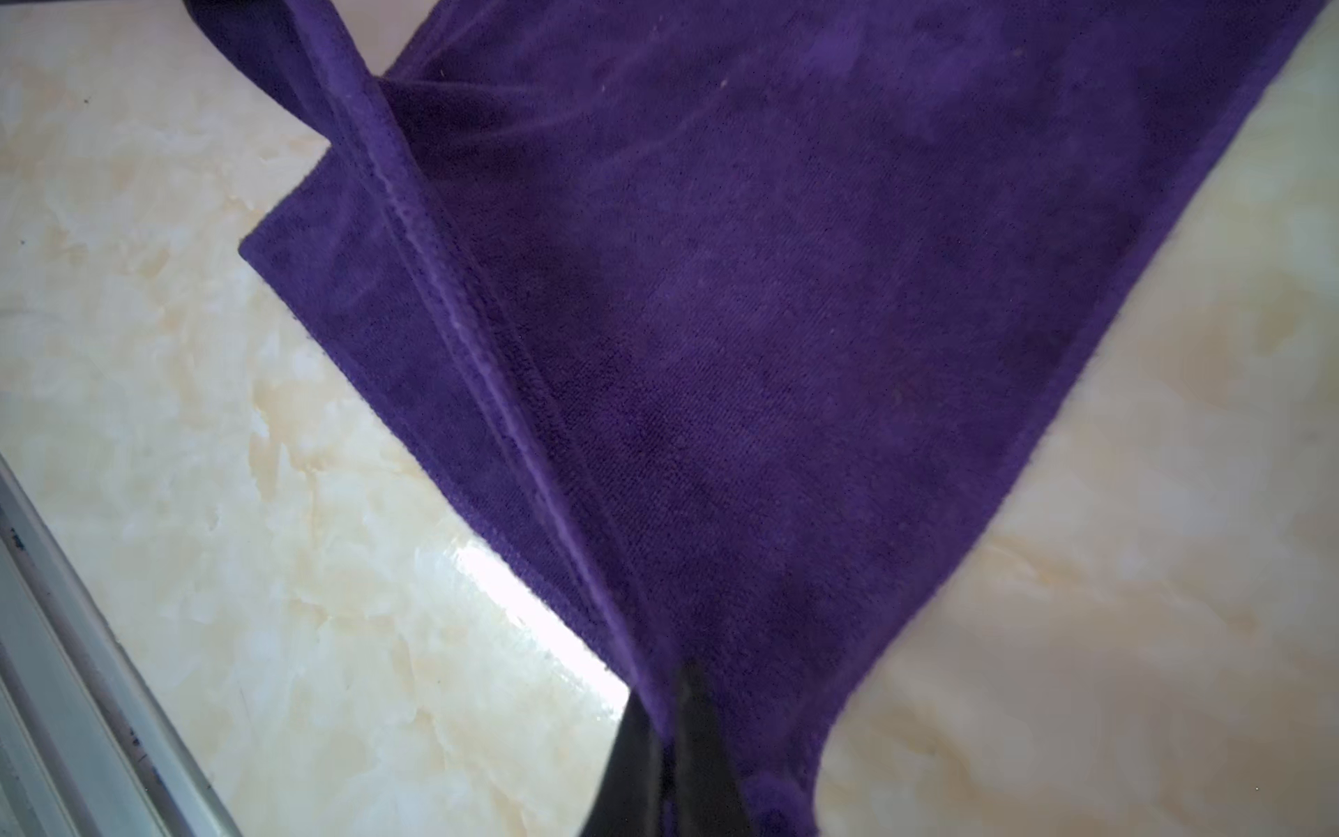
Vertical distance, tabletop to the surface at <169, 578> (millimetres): 0
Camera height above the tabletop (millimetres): 149
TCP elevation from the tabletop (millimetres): 49
